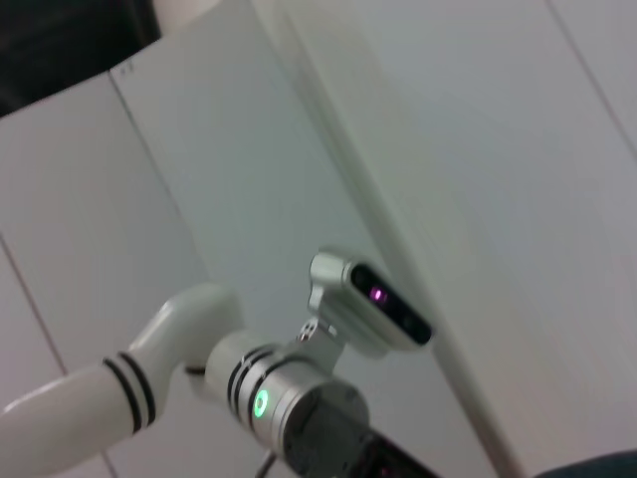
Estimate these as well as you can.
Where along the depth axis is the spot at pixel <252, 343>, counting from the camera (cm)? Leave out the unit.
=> 41
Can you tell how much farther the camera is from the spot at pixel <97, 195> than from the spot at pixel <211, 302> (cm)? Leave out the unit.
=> 91
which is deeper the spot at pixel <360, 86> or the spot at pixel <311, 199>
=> spot at pixel <311, 199>
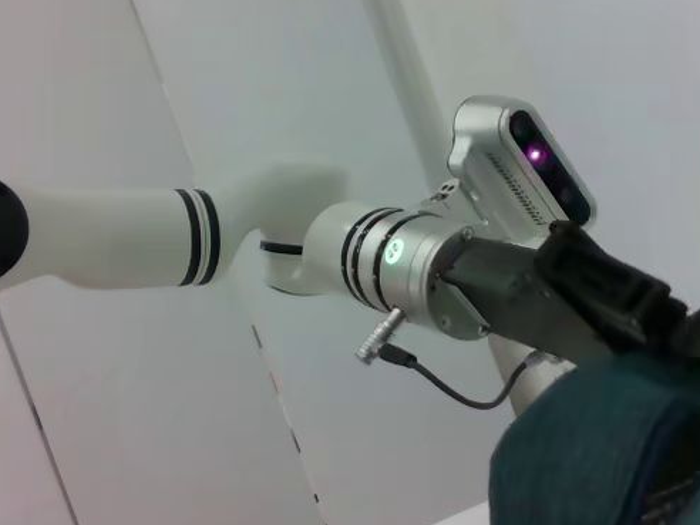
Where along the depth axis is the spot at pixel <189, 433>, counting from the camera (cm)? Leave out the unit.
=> 144
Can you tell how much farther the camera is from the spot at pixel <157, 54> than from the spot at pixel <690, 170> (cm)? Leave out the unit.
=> 63
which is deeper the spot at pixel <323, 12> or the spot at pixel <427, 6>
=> spot at pixel <323, 12>
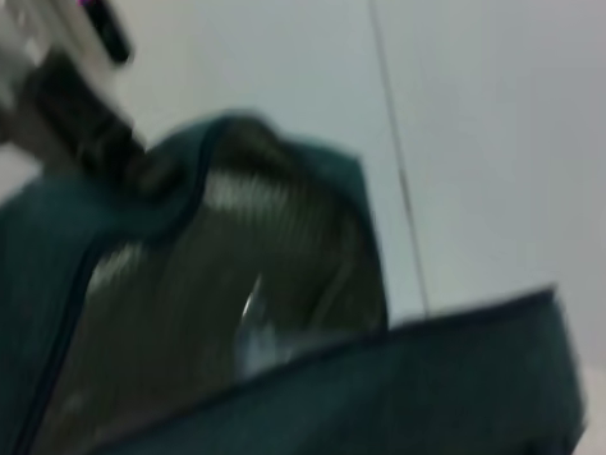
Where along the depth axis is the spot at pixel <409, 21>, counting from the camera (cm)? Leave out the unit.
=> 64
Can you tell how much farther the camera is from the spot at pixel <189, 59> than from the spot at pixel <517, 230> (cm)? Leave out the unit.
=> 35
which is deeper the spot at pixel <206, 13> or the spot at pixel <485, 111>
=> spot at pixel <206, 13>
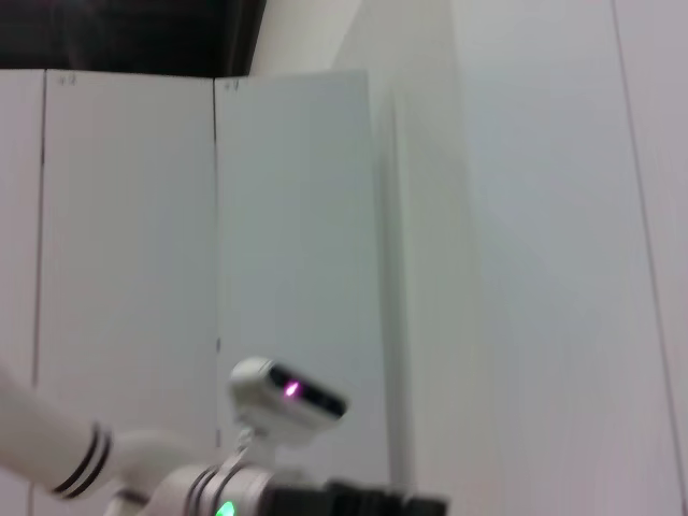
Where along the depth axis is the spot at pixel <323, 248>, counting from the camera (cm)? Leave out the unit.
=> 143
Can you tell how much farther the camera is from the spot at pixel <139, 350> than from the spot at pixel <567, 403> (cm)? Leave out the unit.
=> 59
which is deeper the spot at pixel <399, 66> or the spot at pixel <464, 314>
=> spot at pixel <399, 66>
